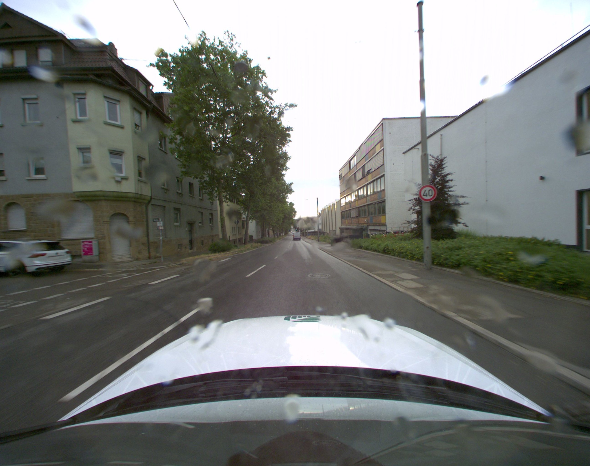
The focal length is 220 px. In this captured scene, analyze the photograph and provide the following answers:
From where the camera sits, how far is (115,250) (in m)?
14.6

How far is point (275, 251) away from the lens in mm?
19288

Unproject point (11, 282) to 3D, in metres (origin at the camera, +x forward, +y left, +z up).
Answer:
(9.13, 11.91, -2.06)

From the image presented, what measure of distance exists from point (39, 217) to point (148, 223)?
18.6ft

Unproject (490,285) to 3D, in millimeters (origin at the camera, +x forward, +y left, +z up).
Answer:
(5377, -4661, -1295)

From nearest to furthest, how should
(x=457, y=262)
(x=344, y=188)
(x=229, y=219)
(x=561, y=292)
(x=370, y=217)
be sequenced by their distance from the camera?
(x=561, y=292), (x=457, y=262), (x=370, y=217), (x=229, y=219), (x=344, y=188)

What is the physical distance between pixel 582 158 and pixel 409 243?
7510mm

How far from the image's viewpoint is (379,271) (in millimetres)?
7924

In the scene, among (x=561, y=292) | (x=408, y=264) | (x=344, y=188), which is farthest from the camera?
(x=344, y=188)

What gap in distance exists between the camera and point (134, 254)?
1499 cm

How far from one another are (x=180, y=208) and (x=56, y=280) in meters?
13.0

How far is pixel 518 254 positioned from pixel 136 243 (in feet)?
63.1

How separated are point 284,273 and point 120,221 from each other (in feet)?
43.6

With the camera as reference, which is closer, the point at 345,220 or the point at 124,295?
the point at 124,295

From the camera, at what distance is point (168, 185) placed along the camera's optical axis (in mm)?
19518

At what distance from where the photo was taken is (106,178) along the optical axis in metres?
13.6

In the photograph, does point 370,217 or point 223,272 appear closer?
point 223,272

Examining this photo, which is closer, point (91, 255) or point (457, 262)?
point (457, 262)

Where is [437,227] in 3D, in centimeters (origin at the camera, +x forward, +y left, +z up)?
(1311, -824, 24)

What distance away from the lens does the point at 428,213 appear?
12969 millimetres

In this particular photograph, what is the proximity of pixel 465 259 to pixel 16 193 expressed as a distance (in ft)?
79.3

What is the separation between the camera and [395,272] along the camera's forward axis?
7441mm

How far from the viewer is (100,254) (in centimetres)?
1394
